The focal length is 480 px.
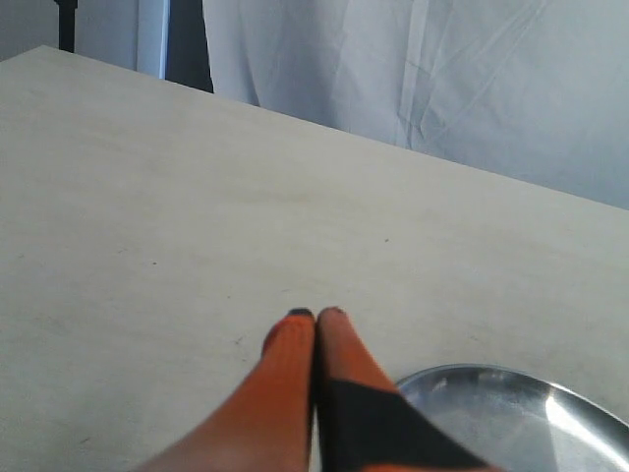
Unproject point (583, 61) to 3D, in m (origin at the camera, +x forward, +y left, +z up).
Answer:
(0.675, -0.373, 0.211)

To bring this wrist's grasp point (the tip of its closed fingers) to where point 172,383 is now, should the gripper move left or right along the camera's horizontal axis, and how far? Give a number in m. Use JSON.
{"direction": "left", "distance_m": 0.084}

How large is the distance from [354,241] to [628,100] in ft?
1.685

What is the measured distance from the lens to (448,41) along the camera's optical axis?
692 mm

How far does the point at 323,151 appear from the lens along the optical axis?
1.879 ft

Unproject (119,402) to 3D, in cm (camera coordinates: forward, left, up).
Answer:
(26.7, 10.6, -10.3)

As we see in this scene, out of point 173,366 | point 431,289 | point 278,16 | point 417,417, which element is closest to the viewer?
point 417,417

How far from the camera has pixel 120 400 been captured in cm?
26.8

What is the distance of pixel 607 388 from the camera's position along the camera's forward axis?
1.198 ft

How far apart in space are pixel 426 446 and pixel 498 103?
737mm

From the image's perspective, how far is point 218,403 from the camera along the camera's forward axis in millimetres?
280

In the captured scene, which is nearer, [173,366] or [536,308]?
[173,366]

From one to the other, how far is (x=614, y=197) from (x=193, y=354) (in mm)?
727

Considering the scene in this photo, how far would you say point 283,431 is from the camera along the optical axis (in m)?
0.067

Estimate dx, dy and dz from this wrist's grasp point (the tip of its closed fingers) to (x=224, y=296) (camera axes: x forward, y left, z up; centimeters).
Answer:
(22.8, 6.5, -2.7)

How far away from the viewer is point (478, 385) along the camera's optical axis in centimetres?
32.0

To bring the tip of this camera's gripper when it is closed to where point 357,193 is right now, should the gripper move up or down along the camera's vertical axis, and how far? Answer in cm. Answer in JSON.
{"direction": "up", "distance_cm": 5.4}

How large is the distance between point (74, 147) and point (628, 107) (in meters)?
0.719

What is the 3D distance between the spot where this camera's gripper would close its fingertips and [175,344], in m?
0.211

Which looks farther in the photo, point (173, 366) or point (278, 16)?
point (278, 16)

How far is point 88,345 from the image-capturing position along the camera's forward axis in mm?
291

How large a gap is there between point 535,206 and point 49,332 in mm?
526

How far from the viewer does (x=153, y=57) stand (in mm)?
995

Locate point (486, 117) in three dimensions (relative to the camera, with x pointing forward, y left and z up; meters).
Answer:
(0.740, -0.263, 0.147)

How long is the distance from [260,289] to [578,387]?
24.4 cm

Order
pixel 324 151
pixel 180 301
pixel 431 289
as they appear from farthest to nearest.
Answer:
1. pixel 324 151
2. pixel 431 289
3. pixel 180 301
